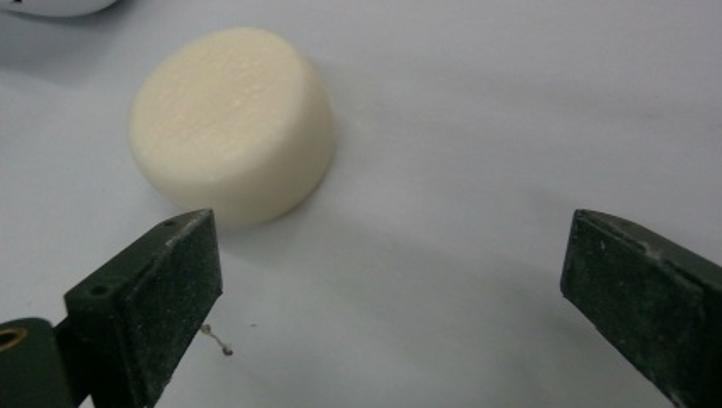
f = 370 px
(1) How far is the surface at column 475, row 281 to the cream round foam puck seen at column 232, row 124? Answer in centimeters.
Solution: about 8.7 centimeters
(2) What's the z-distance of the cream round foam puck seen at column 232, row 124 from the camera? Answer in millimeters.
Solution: about 110 millimeters
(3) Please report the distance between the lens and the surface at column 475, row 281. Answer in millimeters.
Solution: about 113 millimeters
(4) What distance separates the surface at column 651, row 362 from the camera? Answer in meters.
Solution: about 0.066 meters
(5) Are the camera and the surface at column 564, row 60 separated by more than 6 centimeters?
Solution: yes
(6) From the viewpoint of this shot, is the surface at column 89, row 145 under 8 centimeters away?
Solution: no
